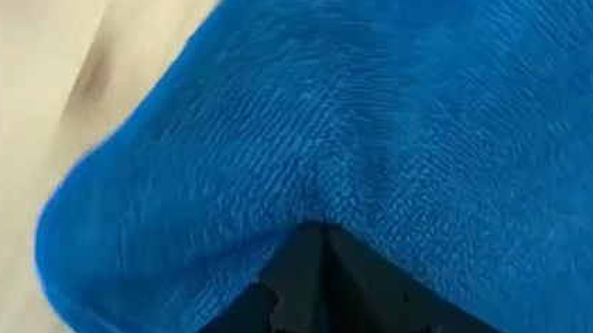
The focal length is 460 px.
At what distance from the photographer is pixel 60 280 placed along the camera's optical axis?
0.093 metres

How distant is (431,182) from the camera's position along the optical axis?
9.6 centimetres

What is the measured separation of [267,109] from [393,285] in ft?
0.142

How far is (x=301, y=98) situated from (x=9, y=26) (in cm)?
6.4

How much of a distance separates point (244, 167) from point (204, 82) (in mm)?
19

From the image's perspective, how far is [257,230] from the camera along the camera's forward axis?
0.318 feet

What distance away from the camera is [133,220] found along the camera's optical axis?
0.307 feet

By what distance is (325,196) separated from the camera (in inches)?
3.79

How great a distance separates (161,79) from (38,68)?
0.027m

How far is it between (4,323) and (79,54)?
2.40 inches

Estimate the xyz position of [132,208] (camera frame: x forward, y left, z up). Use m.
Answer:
(0.093, 0.034, -0.009)

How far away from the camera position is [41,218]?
3.68 inches

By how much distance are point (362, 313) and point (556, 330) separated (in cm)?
5.3

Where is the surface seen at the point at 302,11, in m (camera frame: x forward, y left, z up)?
(0.093, -0.001, 0.031)

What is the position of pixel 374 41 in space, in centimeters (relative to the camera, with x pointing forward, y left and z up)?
(9.4, -1.6, 2.6)

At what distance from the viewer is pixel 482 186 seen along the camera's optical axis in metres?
0.096

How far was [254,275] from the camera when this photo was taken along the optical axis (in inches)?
3.85

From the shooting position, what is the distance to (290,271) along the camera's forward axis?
0.261 feet
